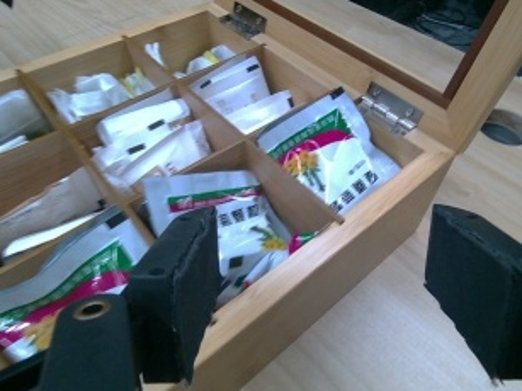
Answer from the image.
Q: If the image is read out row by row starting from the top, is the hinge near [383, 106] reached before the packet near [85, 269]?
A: yes
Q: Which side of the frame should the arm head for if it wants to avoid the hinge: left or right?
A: left
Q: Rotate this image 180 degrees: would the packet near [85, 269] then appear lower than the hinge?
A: no
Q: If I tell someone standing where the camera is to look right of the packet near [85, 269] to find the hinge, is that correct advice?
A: yes
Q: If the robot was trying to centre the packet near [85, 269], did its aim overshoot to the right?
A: yes
